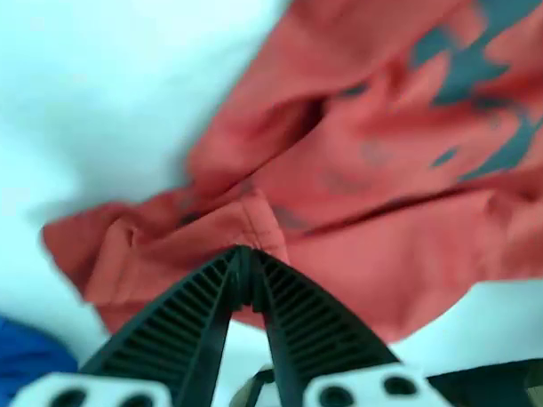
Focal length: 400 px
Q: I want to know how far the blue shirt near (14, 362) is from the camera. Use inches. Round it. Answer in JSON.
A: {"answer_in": 8}
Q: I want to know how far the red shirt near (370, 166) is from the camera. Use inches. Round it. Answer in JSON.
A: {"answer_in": 6}
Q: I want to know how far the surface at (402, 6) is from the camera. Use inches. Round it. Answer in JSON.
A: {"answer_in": 5}
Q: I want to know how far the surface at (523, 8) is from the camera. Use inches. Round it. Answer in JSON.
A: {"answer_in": 5}
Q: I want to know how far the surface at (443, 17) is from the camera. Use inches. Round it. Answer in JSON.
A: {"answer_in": 5}
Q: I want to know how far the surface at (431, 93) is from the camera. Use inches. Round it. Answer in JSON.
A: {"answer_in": 6}
